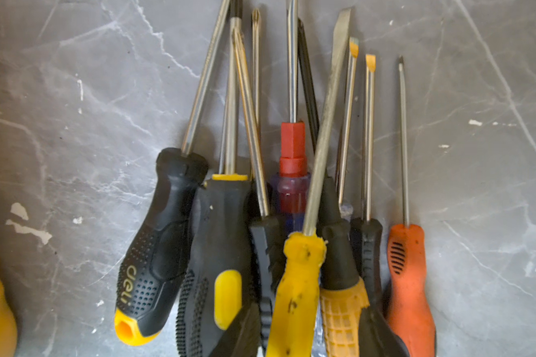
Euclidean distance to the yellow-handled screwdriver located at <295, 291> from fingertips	1 centimetre
